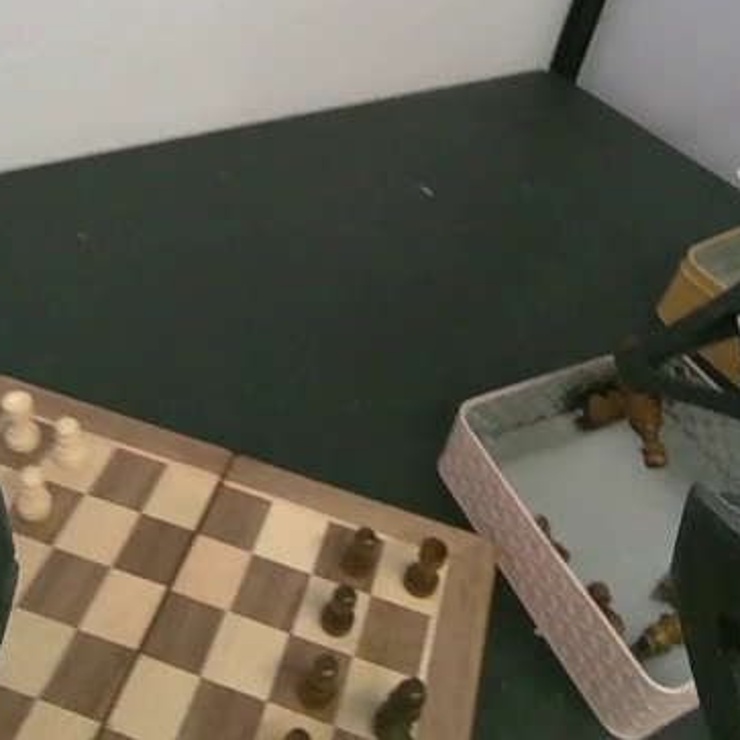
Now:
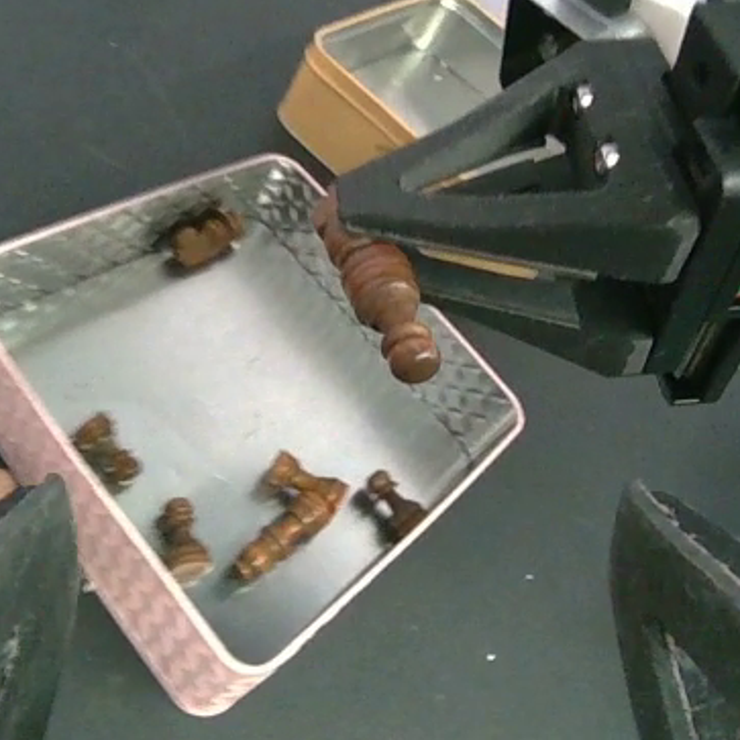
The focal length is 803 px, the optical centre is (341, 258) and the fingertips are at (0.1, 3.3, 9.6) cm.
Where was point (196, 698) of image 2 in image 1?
[620, 719]
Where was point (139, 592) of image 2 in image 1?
[580, 630]
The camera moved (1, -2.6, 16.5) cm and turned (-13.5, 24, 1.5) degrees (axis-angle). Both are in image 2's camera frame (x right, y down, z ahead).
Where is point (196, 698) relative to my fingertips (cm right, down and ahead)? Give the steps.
Same point in image 1: (620, 719)
Lens distortion: small
Corrected for the turn = (620, 719) rotated by (13.5, -24, -1.5) degrees = (270, 474)
Shift in y = 474 - 698 = -224 px
Pixels from centre = 474 - 258 = 216 px
Depth = (focal length * move down - pixels from centre * move ahead) / shift = (803 * (-2.6) - 216 * 16.5) / (-224) = (-2087.8 - 3564) / (-224) = -5651.8 / (-224) = 25.2 cm
Right of the camera ~ -4.6 cm
Down from the camera ~ 14.0 cm
From the fingertips = (right, down, depth) - fingertips = (-4.6, 14.0, 25.2) - (0.1, 3.3, 9.6) = (-4.7, 10.7, 15.6) cm
Between the fingers? no
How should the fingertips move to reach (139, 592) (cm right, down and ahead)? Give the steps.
Same point in image 1: (580, 630)
Lens distortion: small
Corrected for the turn = (580, 630) rotated by (13.5, -24, -1.5) degrees = (237, 408)
Shift in y = 408 - 592 = -184 px
Pixels from centre = 408 - 258 = 150 px
Depth = (focal length * move down - pixels from centre * move ahead) / shift = (803 * (-2.6) - 150 * 16.5) / (-184) = (-2087.8 - 2475) / (-184) = -4562.8 / (-184) = 24.8 cm
Right of the camera = (x - centre x) * depth / focal length = (139 - 341) * 24.8 / 803 = -6.2 cm
Down from the camera = (y - centre y) * depth / focal length = (592 - 258) * 24.8 / 803 = 10.3 cm
From the fingertips = (right, down, depth) - fingertips = (-6.2, 10.3, 24.8) - (0.1, 3.3, 9.6) = (-6.3, 7.0, 15.2) cm
Between the fingers? no
